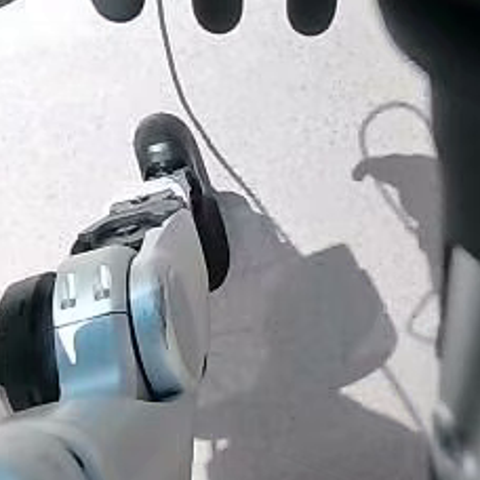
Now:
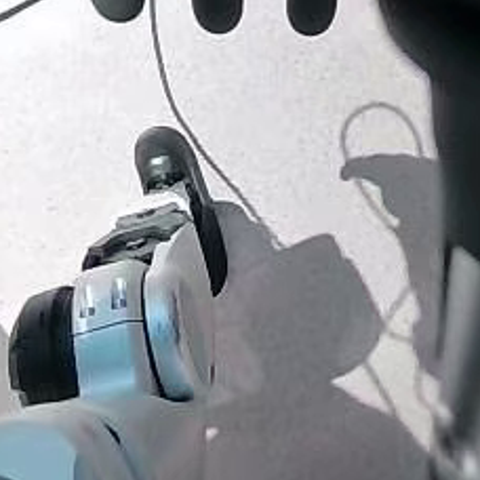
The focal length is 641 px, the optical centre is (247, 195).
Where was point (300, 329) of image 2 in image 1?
[305, 323]
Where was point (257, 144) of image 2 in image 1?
[262, 132]
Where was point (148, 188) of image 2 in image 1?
[147, 175]
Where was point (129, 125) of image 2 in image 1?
[130, 112]
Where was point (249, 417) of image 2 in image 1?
[253, 413]
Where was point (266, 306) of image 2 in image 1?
[270, 299]
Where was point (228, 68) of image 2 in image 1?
[232, 54]
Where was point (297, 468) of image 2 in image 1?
[302, 465]
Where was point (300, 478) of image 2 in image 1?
[304, 476]
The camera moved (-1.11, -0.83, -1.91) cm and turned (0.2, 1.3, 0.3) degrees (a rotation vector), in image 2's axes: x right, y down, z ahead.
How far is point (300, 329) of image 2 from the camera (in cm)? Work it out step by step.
Match in image 1: (305, 323)
Lens distortion: small
Corrected for the turn = (305, 323) rotated by (-0.2, -1.3, -0.3) degrees = (291, 325)
Shift in x = 291 - 300 = -9 px, too small to triangulate
Depth by eye ~ 74.4 cm
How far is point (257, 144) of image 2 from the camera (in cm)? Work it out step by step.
Match in image 1: (262, 132)
Lens distortion: small
Corrected for the turn = (262, 132) rotated by (-0.2, -1.3, -0.3) degrees = (247, 134)
Shift in x = 247 - 257 = -10 px
Pixels from centre = 247 - 247 = 0 px
Depth = (focal length * move right - pixels from centre * move ahead) / shift = (641 * (-1.11) - 0 * (-1.91)) / (-10) = (-711.51 - 0) / (-10) = -711.51 / (-10) = 71.2 cm
